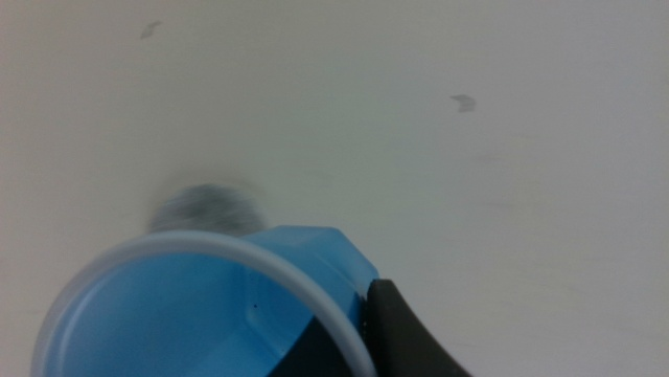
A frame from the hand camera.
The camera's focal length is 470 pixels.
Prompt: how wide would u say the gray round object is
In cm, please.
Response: 3.1 centimetres

